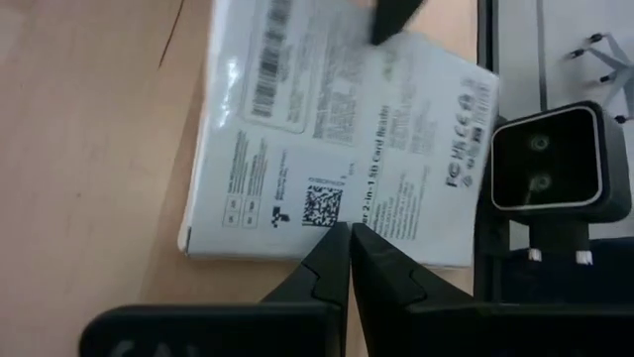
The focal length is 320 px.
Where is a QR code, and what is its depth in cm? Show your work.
Location: (322, 203)
Opposite edges: (319, 225), (325, 187)
Size in the image = √((325 − 319)² + (225 − 187)²) = 38 px
Real size ≈ 1.2 cm
Depth = focal length × real size / size in the image = 320 × 1.2 / 38 = 10.1 cm
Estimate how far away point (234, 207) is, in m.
0.083
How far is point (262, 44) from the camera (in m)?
0.087
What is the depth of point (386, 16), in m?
0.103
